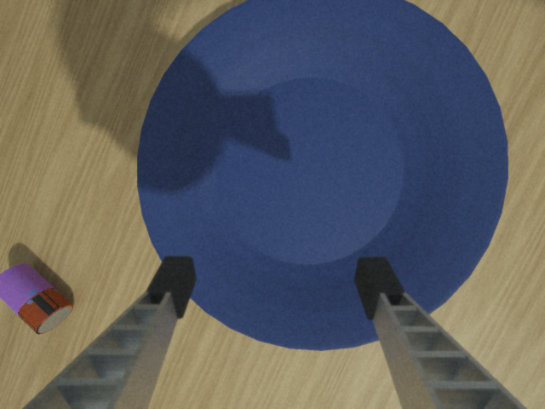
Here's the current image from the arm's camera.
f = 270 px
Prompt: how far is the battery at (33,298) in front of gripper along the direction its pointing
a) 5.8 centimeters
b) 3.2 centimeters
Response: a

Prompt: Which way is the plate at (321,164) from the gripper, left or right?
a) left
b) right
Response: b

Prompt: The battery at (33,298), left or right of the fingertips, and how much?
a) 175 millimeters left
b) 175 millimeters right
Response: a

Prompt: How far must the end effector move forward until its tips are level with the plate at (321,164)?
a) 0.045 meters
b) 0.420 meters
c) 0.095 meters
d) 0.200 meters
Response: c

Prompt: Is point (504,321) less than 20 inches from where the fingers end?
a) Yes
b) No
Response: a

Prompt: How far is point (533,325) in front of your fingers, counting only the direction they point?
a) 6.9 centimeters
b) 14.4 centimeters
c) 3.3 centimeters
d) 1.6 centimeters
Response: c

